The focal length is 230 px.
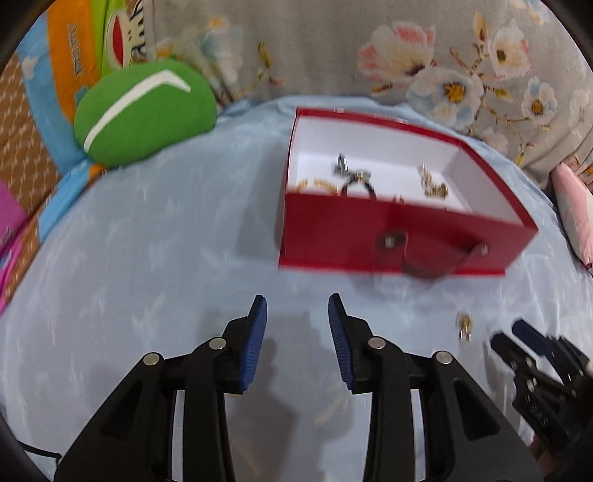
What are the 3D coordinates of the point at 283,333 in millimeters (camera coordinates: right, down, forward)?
(-11, 79, 182)

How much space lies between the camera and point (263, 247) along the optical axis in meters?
0.245

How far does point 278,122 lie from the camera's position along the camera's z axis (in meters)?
0.449

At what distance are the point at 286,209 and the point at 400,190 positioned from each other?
0.239 meters

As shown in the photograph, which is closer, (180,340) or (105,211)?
(180,340)

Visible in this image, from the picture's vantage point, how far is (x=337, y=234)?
0.196 metres

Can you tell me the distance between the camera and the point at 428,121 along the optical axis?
16.59 inches

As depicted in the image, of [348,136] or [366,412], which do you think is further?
[348,136]

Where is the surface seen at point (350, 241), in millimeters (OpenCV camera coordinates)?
(48, 1, 201)

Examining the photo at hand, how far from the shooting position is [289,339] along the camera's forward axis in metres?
0.178

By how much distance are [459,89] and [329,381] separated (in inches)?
25.79

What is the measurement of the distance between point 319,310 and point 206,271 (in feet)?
0.386

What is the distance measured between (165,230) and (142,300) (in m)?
0.098

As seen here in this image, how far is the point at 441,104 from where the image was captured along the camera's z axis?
42.1 centimetres

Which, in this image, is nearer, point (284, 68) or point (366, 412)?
point (366, 412)

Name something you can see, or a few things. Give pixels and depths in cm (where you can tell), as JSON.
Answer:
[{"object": "green round cushion", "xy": [145, 111], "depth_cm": 34.2}, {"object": "red box", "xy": [393, 230], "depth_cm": 18.6}, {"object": "light blue cloth", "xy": [148, 260], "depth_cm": 22.2}, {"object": "dark bead bracelet", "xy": [358, 185]}, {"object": "pearl strand", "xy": [432, 184]}]

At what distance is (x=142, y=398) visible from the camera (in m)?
0.045

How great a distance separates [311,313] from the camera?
0.195m
